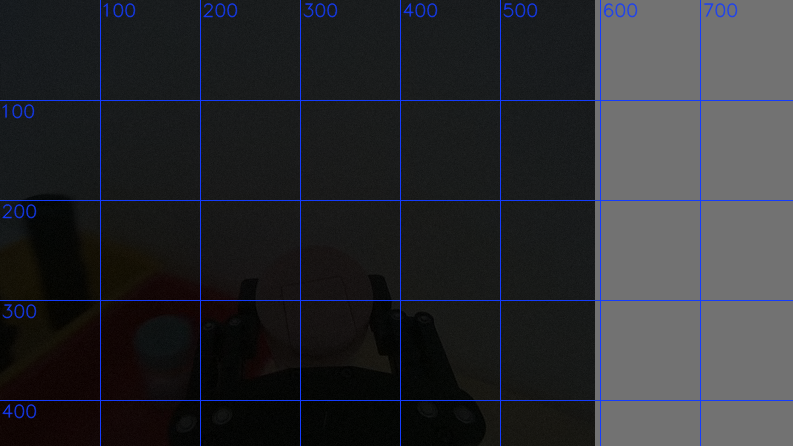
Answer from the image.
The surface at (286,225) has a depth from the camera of 37.6 centimetres.
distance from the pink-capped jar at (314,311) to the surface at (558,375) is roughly 29.9 centimetres
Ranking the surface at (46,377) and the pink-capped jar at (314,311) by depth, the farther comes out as the surface at (46,377).
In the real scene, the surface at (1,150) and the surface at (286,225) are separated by 45.4 centimetres, point to point.
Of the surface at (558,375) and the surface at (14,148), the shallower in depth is the surface at (558,375).
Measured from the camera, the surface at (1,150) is 52.2 centimetres away.
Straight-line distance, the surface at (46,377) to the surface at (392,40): 39.5 centimetres.
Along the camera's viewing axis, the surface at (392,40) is 27.1 centimetres out.
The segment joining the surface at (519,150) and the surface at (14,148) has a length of 61.2 centimetres.
